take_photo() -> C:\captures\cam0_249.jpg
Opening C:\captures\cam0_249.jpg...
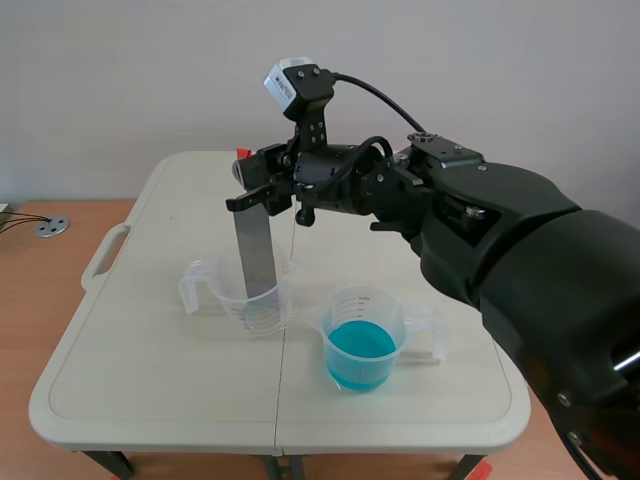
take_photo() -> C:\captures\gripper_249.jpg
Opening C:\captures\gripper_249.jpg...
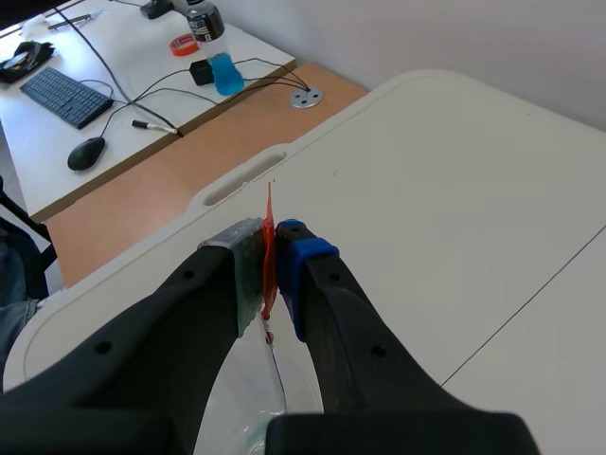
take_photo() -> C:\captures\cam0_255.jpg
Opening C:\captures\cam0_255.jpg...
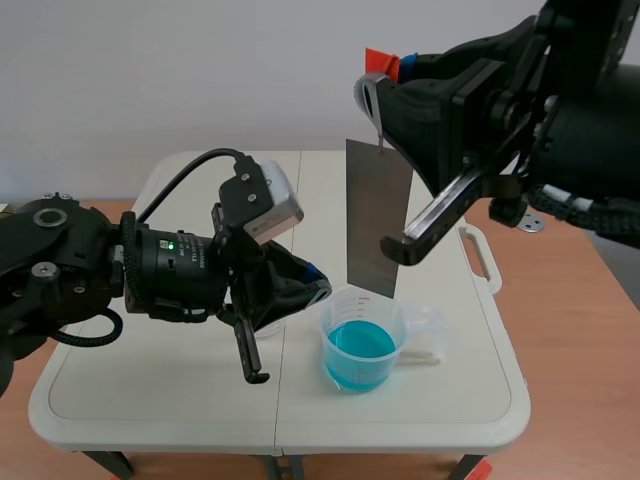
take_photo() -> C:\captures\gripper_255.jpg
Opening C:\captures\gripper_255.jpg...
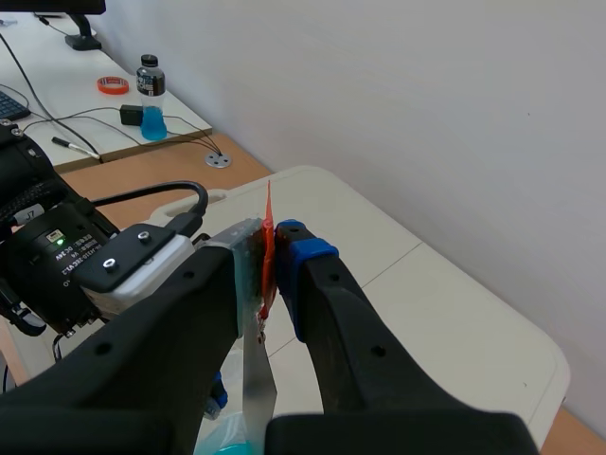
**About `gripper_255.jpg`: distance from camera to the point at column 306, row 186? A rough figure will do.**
27 in

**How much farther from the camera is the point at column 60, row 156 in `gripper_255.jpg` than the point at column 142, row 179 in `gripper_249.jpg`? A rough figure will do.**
5 in

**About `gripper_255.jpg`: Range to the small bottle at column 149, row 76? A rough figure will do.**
37 in

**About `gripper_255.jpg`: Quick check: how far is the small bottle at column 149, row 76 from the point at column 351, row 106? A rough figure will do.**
21 in

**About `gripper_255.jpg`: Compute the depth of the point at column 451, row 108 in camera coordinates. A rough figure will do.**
26 in

